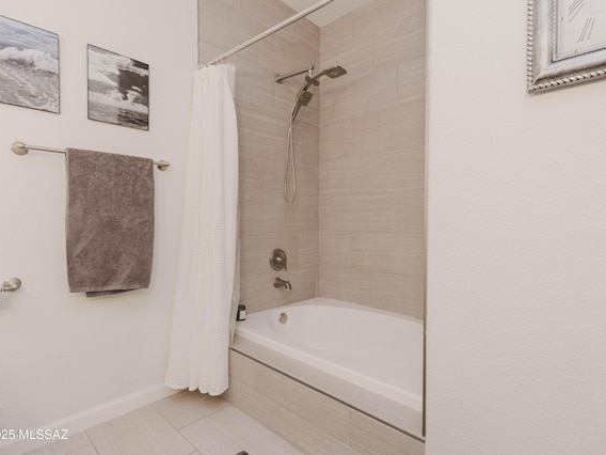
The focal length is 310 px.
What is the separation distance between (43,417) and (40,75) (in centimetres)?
142

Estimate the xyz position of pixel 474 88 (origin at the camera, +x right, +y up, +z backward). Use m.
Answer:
(0.43, 0.35, -0.76)

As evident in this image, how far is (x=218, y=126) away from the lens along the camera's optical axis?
1621mm

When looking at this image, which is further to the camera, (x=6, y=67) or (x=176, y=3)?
(x=176, y=3)

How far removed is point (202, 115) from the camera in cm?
170

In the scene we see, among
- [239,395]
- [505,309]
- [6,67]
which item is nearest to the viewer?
[505,309]

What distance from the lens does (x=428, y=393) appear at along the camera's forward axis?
2.79 ft

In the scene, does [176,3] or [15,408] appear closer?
[15,408]

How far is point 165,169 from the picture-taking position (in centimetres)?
168

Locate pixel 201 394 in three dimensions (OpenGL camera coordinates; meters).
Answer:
(-0.56, -0.92, -1.75)

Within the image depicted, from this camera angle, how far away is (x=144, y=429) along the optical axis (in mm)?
1468

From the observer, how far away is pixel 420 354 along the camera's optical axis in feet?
5.56

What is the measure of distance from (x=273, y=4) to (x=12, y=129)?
171cm

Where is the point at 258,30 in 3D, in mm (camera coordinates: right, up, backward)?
(-287, 1301, -2078)

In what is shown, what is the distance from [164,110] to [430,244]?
5.01ft

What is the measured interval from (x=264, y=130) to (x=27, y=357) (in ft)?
5.42

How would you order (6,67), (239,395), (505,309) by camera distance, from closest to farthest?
(505,309), (6,67), (239,395)

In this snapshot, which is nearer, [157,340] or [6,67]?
[6,67]

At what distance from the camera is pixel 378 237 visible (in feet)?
6.75

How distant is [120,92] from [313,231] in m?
1.45

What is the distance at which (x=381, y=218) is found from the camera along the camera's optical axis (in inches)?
80.3

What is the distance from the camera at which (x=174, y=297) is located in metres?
1.71

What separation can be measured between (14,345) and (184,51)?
1579 millimetres
